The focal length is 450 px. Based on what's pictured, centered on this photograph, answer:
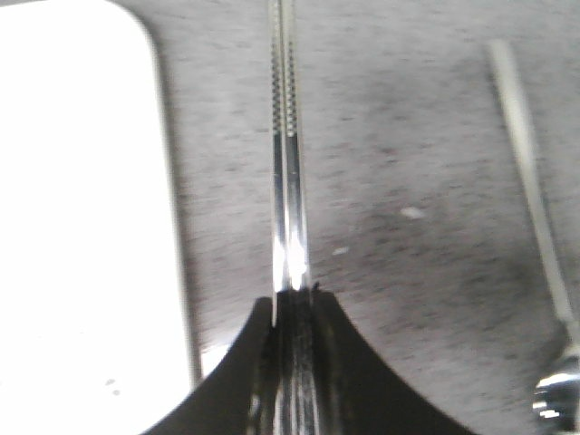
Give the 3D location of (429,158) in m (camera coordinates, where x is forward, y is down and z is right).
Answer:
(0.206, -0.022, 0.065)

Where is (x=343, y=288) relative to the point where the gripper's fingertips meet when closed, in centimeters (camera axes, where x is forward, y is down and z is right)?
(8.8, 0.5, 2.3)

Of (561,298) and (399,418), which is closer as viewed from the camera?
(399,418)

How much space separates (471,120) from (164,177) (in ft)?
0.469

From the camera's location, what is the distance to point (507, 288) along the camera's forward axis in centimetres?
19.8

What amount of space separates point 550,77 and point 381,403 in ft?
0.633

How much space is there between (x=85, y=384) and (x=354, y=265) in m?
0.137

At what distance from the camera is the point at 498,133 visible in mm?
204

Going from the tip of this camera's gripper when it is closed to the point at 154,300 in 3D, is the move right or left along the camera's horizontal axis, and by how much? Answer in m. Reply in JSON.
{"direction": "left", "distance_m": 0.065}

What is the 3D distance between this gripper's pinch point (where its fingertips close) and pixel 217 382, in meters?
0.043

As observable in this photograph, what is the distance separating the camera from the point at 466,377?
0.646 feet

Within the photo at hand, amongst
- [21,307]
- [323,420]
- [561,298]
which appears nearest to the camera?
[323,420]

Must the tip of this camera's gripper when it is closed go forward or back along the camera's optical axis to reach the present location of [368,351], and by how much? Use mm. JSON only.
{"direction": "back", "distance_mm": 31}

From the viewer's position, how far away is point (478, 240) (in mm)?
201

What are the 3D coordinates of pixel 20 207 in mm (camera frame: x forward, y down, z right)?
(219, 0, -130)

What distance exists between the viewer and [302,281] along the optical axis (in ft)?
0.346

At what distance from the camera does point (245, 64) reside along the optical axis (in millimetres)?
216

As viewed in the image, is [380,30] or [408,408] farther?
[380,30]

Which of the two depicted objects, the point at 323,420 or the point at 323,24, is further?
the point at 323,24

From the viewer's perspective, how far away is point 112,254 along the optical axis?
213 millimetres

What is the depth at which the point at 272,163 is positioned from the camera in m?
0.209

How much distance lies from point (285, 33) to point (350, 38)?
0.109 m

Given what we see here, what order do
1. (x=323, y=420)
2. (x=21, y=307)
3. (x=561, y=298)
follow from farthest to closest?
(x=21, y=307) → (x=561, y=298) → (x=323, y=420)

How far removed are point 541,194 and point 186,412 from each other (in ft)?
0.615

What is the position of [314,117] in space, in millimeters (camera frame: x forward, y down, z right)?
(212, -43, 13)

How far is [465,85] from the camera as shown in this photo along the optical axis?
0.207 meters

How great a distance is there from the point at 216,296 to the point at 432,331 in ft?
0.326
